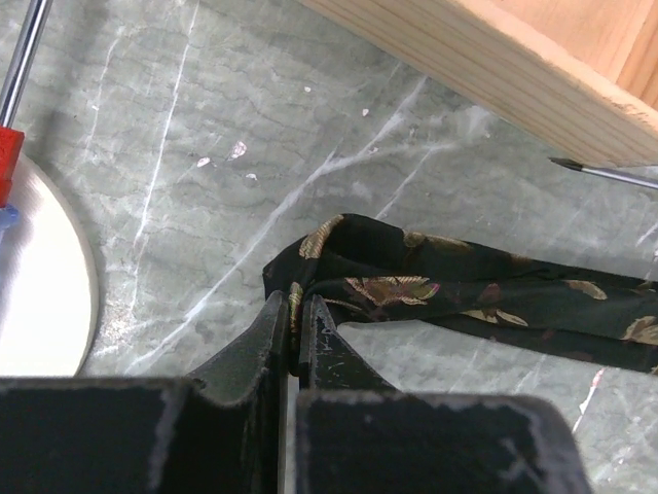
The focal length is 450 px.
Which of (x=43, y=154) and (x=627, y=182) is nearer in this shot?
(x=43, y=154)

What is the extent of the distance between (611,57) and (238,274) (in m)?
0.17

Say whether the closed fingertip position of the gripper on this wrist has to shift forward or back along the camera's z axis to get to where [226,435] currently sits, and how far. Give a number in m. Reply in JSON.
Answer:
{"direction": "back", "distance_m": 0.103}

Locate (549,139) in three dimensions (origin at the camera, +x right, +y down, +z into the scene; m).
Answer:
(0.088, -0.043, 0.179)

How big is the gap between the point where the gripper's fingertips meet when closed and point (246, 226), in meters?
0.04

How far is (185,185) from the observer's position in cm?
15.5

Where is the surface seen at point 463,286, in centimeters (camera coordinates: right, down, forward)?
(5.5, 1.6, 18.2)

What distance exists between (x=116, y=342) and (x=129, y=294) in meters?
0.02

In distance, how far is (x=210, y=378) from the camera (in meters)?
0.08

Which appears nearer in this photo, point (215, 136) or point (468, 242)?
point (215, 136)

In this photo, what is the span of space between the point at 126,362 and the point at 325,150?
10.6 centimetres

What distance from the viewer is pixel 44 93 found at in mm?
141

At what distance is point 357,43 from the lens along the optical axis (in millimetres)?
162

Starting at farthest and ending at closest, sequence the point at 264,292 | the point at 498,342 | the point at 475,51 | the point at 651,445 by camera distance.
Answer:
the point at 651,445 > the point at 498,342 > the point at 264,292 > the point at 475,51

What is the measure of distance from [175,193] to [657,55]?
0.622 ft

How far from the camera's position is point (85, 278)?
0.468 feet

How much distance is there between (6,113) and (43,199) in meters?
0.03

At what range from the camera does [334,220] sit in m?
0.17

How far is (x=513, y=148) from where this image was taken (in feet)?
0.60

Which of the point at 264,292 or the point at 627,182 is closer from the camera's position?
the point at 264,292

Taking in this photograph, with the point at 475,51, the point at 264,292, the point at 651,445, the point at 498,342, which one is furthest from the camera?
the point at 651,445

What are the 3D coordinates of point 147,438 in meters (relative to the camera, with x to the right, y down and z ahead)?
(-0.013, 0.014, 0.031)

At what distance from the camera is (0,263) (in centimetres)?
13.6

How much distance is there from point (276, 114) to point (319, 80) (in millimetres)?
20

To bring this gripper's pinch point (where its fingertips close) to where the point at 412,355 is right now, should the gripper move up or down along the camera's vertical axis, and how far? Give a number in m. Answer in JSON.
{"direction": "down", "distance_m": 0.027}

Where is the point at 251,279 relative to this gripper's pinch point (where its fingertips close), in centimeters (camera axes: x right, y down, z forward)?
(-1.9, -0.6, 1.6)

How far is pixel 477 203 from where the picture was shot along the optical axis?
183 mm
